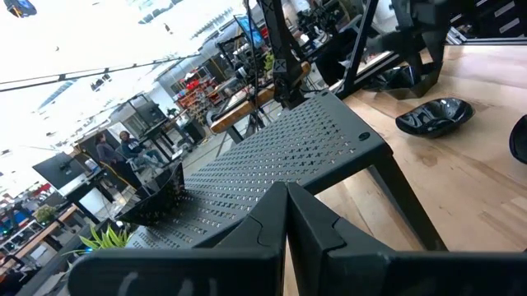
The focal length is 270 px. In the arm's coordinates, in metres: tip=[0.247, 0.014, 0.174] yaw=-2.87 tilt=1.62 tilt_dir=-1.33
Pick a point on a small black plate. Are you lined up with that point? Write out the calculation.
Small black plate: pixel (441, 114)
Where the gripper would land if it went straight down: below the image
Error right in the image ≈ 0.188 m
Error up in the image ≈ 0.273 m
Image right, in the arm's axes = (cos(yaw), sin(yaw)) = (cos(-2.87), sin(-2.87)) = (-0.963, -0.268)
Image up, in the arm's axes = (-sin(yaw), cos(yaw)) = (0.268, -0.963)
Move = error right × image right + error up × image up = 0.188 × (-0.963, -0.268) + 0.273 × (0.268, -0.963) = (-0.108, -0.313) m
Goal = tip + move = (0.247, 0.014) + (-0.108, -0.313) = (0.139, -0.299) m
Length of the move = √((-0.108)² + (-0.313)²) = 0.331 m
Lined up (within 0.02 m)? 0.331 ≥ 0.02, so no
